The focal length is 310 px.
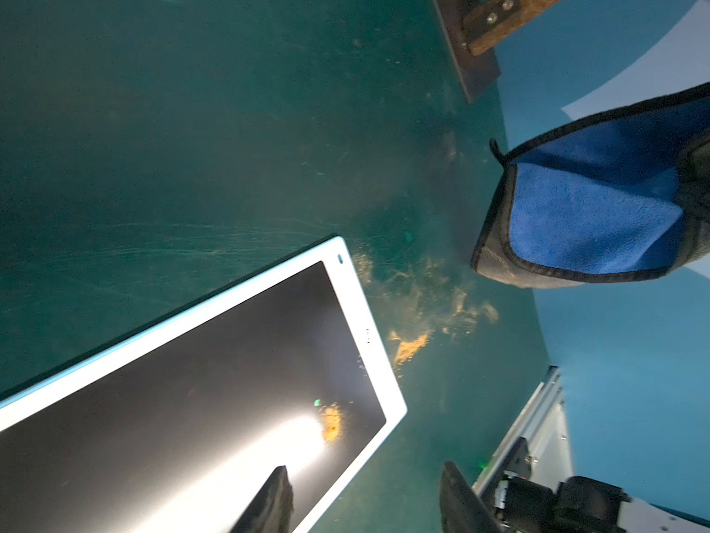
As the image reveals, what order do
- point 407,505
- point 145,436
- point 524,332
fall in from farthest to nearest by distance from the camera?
1. point 524,332
2. point 407,505
3. point 145,436

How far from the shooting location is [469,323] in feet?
1.346

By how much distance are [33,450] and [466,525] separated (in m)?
0.205

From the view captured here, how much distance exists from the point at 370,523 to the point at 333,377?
14.1cm

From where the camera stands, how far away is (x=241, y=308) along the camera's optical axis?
0.728 ft

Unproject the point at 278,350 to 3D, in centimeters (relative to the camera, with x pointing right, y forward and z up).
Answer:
(-5.8, 23.6, -6.1)

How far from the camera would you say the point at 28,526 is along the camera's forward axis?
14.8 centimetres

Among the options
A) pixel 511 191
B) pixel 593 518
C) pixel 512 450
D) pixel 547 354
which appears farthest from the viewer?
pixel 547 354

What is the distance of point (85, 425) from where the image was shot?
16.5 centimetres

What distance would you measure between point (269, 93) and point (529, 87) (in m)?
0.468

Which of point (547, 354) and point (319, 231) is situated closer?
point (319, 231)

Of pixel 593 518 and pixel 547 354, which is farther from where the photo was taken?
pixel 547 354

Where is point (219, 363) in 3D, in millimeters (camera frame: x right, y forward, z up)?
(-91, 209, -62)

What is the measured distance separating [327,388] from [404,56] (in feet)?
1.134

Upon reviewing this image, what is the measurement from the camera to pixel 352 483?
0.884ft

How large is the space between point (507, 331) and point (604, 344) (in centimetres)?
22.5

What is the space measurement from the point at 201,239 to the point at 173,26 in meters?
0.129

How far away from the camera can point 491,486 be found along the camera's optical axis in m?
0.405

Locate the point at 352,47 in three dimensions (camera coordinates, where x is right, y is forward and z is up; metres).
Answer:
(-0.002, 0.315, 0.198)

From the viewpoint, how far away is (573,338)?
22.64 inches

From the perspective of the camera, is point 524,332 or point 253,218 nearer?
point 253,218

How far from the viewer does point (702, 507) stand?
1.671 ft

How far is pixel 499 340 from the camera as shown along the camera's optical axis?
461 mm
